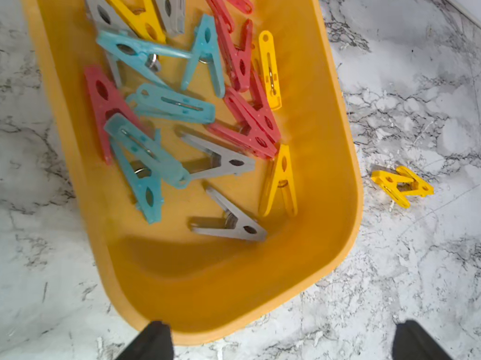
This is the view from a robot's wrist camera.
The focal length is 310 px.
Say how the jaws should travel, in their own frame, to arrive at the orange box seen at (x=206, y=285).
1.7 inches left, then 2.9 inches down, then 3.3 inches forward

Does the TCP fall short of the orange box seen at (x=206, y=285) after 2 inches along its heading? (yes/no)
Yes

